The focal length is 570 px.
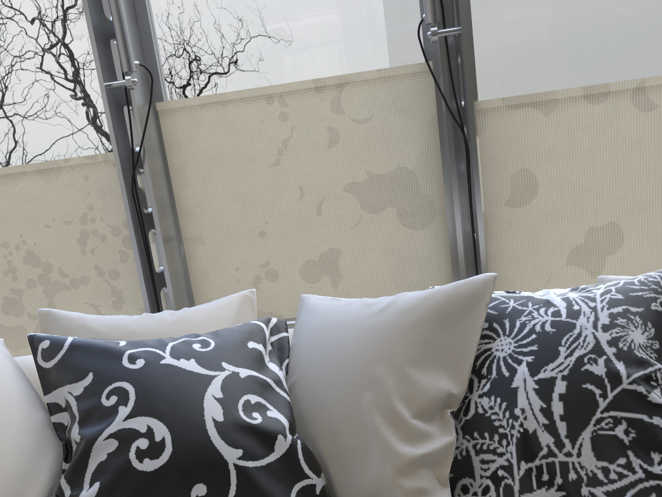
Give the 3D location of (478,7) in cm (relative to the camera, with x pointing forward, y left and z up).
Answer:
(252, -65, 106)

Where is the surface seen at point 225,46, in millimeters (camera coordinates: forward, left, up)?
(2685, 492, 946)

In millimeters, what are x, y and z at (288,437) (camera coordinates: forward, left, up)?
(1122, 84, -370)

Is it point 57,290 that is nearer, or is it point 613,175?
point 613,175

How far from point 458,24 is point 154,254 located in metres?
1.80

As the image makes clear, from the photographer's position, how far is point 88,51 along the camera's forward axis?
9.09 ft

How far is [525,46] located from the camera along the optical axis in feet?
8.29

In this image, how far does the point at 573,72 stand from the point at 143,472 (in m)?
2.37

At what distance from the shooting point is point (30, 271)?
2990 millimetres

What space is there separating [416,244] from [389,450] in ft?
5.60

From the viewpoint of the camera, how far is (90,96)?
2.82 meters

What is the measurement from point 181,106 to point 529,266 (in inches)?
70.4

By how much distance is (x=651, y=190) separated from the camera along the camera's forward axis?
2.53 m

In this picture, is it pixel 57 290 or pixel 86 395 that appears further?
pixel 57 290

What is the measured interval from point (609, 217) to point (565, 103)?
0.55 metres

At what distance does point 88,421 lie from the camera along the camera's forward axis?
3.47 ft

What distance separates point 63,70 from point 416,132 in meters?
1.74

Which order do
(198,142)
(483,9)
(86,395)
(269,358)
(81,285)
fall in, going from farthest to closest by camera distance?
(81,285) → (198,142) → (483,9) → (269,358) → (86,395)

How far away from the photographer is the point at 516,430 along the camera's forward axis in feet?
3.55

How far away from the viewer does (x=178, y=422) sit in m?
1.05

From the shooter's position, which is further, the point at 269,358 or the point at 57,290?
the point at 57,290

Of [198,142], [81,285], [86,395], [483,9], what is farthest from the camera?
[81,285]

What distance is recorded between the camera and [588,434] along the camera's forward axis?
1026 mm
